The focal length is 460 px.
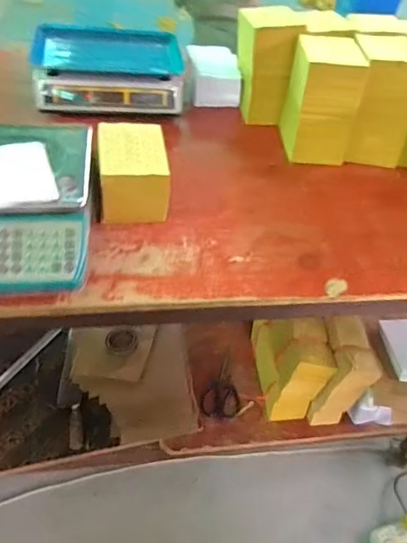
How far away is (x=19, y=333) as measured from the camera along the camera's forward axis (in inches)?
49.15

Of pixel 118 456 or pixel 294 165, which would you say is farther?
pixel 118 456

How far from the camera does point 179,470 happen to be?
1.30 meters

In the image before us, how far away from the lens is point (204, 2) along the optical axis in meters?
2.40

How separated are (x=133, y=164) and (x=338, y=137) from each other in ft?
1.44

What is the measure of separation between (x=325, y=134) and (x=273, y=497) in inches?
38.80

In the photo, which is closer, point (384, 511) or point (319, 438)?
point (319, 438)

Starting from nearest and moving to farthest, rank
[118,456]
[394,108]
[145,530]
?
[394,108]
[118,456]
[145,530]

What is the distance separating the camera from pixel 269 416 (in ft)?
3.66

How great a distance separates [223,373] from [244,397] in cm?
8.4

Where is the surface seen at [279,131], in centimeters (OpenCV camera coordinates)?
(17.9, -33.0, 107.4)

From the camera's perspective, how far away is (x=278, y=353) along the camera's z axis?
1.12 m

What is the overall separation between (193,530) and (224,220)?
88.6 centimetres

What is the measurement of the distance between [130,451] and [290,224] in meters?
0.64

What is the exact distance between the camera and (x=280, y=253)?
77.5 centimetres

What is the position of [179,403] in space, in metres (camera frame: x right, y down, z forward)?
(-0.056, 0.304, 1.053)

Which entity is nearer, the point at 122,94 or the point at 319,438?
the point at 122,94

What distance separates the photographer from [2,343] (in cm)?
123.5

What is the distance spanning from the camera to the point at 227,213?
841 mm

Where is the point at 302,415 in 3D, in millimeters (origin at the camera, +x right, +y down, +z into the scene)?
(241, 351, 1111)

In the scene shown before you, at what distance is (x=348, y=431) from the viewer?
113.2 cm

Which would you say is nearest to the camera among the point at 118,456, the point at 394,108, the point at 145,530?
the point at 394,108

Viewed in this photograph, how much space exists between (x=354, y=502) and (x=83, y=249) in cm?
111.4
